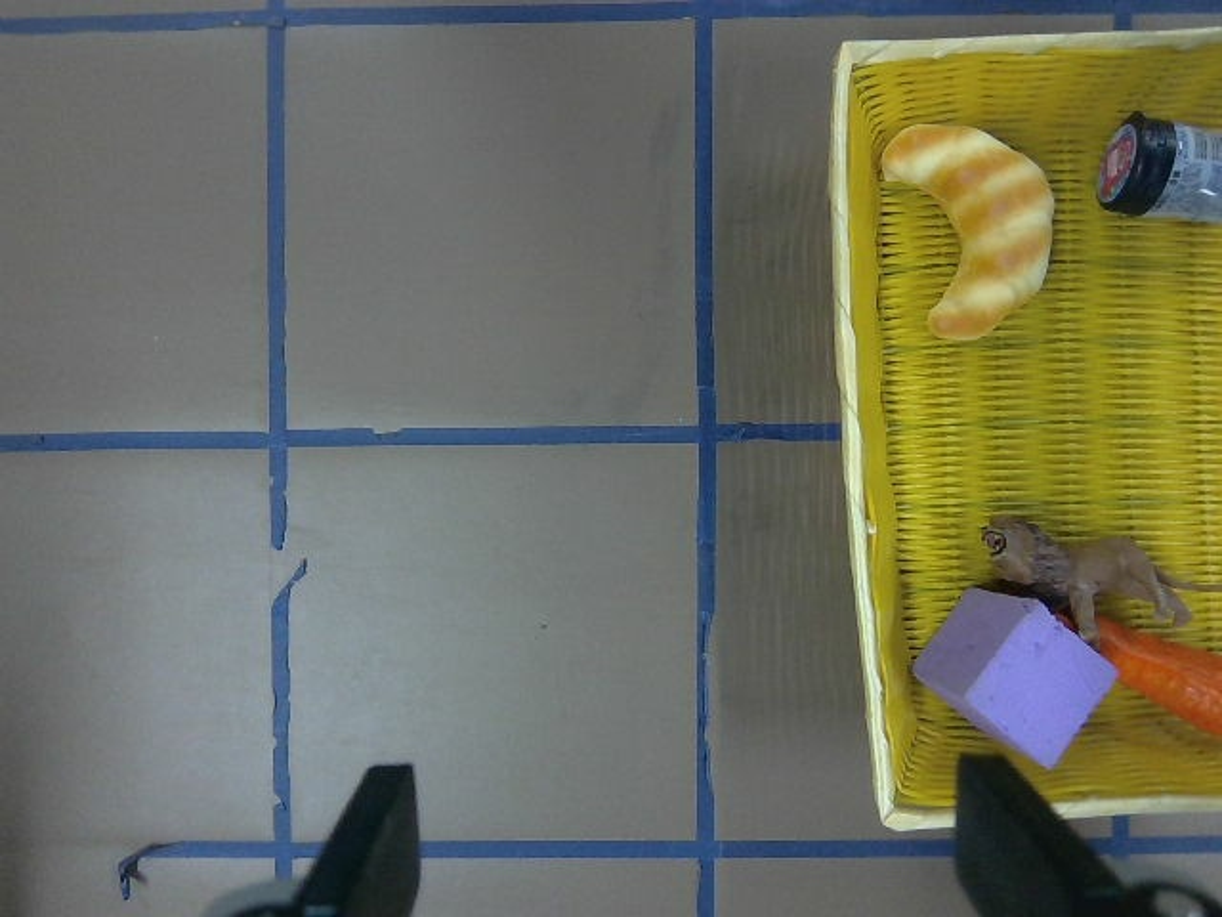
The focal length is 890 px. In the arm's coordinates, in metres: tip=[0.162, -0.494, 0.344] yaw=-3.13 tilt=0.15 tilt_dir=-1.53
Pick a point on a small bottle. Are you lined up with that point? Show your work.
Small bottle: pixel (1159, 170)
Where the gripper would land: (645, 590)
Offset right in the image: about 0.259 m
Offset up in the image: about 0.210 m
Image right, in the arm's axes = (cos(yaw), sin(yaw)) = (cos(-3.13), sin(-3.13)) = (-1.000, -0.012)
Image up, in the arm's axes = (-sin(yaw), cos(yaw)) = (0.012, -1.000)
Move = offset right * image right + offset up * image up = 0.259 * (-1.000, -0.012) + 0.210 * (0.012, -1.000) = (-0.256, -0.213) m
Target = tip + move = (0.162, -0.494) + (-0.256, -0.213) = (-0.094, -0.707) m
Length of the move = sqrt((-0.256)^2 + (-0.213)^2) = 0.333 m
Lined up (within 0.02 m)? 0.333 >= 0.02, so no
